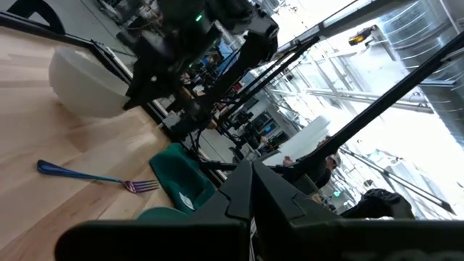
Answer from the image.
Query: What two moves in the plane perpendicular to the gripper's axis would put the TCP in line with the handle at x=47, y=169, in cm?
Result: Shift 25.0 cm left and 9.1 cm down.
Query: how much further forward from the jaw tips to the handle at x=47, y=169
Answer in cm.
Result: About 16.7 cm along the axis.
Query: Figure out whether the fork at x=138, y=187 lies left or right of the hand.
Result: Left, as far as I can tell.
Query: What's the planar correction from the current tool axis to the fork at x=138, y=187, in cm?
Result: Move 18.9 cm left and 18.9 cm down.
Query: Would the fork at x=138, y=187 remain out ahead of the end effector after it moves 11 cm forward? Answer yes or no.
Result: yes
